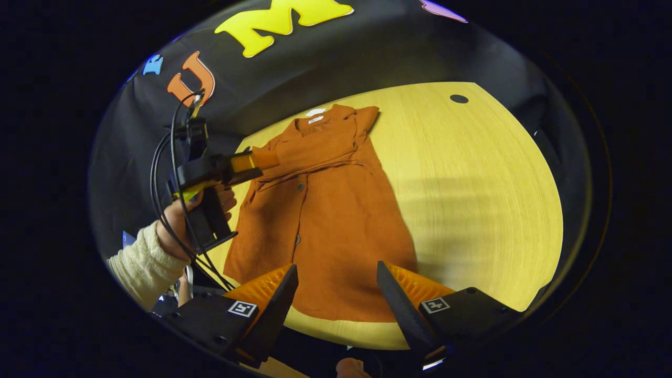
how far away is the pale wood-grain table located at (472, 173) from the camera in this shot
Round it.
=> roughly 0.22 m
Tell me how far into the scene the shirt located at (325, 210) sits, measured from the camera. Round it.
=> roughly 0.33 m
From the camera's point of view, which is nearer: the spot at (319, 145) or the spot at (451, 273)?
=> the spot at (451, 273)
Give me the range from the camera to the spot at (374, 145). Round it.
=> roughly 0.36 m
Seen from the camera, which is farther off, the spot at (350, 66) or the spot at (325, 261)?
=> the spot at (350, 66)
Depth estimate for the spot at (359, 276), please. Round it.
=> roughly 0.23 m
For this image, determine the depth of the spot at (316, 211). Round it.
=> roughly 0.33 m
